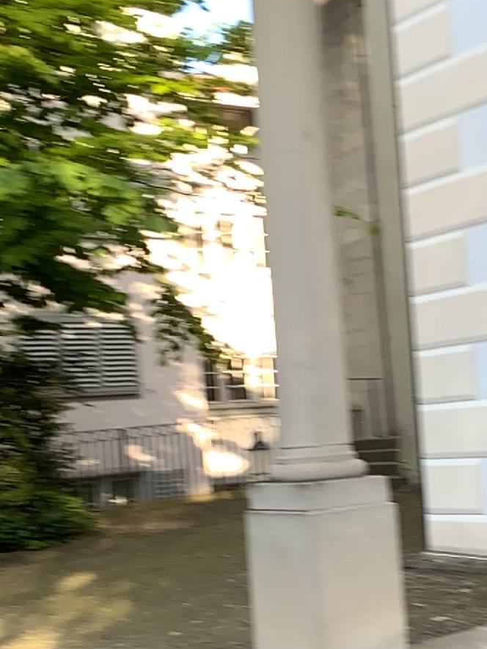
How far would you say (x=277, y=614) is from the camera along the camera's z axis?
425 centimetres

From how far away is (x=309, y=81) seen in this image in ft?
14.9

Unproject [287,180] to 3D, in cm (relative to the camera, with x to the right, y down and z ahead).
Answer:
(17, -55, 450)

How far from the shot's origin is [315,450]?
172 inches

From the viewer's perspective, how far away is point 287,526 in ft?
13.9

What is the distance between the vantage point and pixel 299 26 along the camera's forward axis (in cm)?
451

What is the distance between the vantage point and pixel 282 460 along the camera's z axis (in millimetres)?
4383

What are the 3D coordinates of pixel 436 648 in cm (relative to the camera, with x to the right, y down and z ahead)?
(78, 131, 463)

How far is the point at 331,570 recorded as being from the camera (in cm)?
423

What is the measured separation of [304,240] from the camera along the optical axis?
4.46 metres

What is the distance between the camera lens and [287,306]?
14.7 ft
